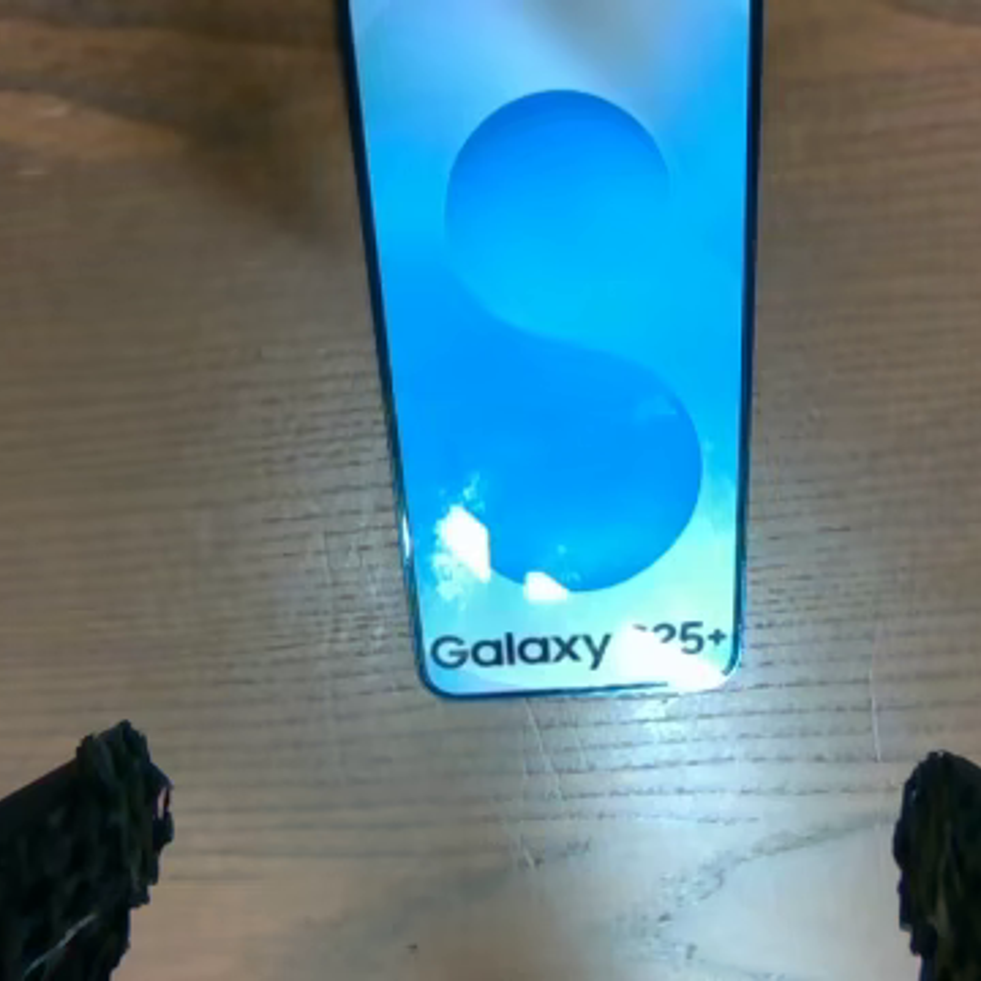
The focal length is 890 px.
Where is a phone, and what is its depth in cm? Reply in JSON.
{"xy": [557, 113], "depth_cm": 16.1}
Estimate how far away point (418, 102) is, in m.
0.160
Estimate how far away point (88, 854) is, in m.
0.087
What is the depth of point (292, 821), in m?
0.230
